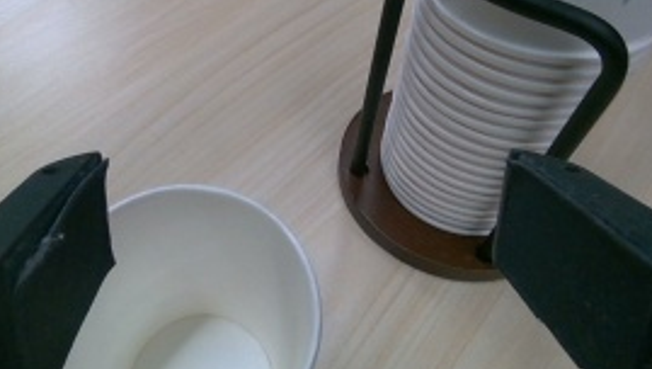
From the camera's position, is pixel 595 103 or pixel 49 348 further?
pixel 595 103

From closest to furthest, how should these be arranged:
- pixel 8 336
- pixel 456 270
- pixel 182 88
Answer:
1. pixel 8 336
2. pixel 456 270
3. pixel 182 88

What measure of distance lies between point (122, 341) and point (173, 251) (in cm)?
4.7

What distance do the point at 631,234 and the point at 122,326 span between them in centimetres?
16.5

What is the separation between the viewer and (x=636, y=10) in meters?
0.147

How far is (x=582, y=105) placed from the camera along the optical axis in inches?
6.06

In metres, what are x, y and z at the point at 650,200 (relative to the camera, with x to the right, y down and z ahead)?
(0.152, 0.007, 0.272)

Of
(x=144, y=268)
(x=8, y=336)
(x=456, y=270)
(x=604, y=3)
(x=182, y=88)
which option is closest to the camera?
(x=8, y=336)

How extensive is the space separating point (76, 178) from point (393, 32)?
0.418 ft

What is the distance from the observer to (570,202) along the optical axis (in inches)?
3.26

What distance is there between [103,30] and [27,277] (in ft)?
0.902

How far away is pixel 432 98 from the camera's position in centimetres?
18.7

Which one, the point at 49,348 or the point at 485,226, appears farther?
the point at 485,226

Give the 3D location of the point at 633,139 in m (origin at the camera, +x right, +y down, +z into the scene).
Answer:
(0.157, -0.024, 0.294)

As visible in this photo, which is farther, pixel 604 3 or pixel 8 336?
pixel 604 3

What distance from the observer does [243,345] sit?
20.6cm

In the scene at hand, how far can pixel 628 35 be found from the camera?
15.3cm

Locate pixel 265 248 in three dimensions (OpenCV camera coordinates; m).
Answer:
(-0.019, 0.019, 0.160)

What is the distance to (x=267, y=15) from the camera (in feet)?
1.052

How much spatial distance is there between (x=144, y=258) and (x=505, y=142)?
0.126 m

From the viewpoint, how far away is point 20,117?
25.3cm

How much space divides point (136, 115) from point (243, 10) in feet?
0.343

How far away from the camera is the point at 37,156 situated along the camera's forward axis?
0.242 meters
